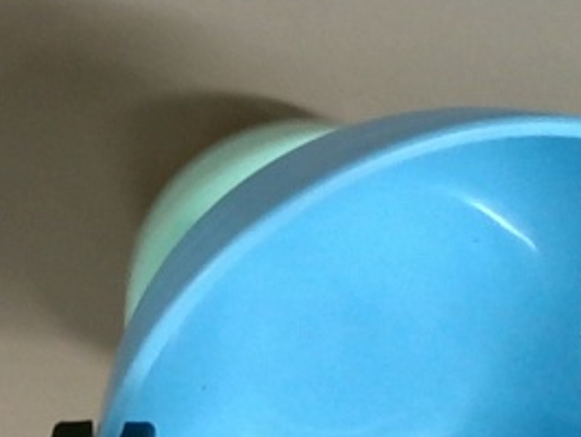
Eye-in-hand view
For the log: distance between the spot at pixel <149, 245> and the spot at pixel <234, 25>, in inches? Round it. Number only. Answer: 4
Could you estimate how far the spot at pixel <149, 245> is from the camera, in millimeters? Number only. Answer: 321
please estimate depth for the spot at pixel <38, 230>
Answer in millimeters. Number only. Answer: 321
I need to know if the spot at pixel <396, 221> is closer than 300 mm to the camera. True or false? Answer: true
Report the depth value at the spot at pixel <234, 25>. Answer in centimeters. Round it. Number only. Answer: 31
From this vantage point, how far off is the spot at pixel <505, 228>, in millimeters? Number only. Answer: 193
